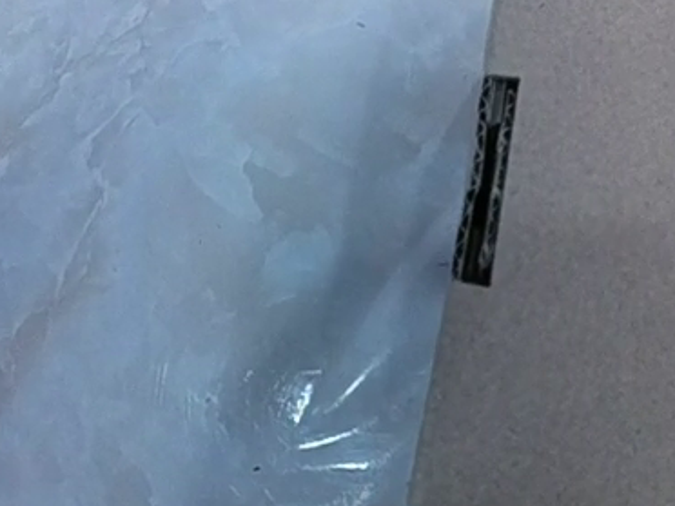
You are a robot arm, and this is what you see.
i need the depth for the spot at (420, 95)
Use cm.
14.5 cm
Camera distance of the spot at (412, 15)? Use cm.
15.0 cm
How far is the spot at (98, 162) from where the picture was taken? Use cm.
15.4 cm
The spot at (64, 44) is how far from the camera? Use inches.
6.5 in
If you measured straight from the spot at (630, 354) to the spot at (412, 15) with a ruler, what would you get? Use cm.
10.7 cm
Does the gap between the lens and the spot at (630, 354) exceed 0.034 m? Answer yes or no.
yes
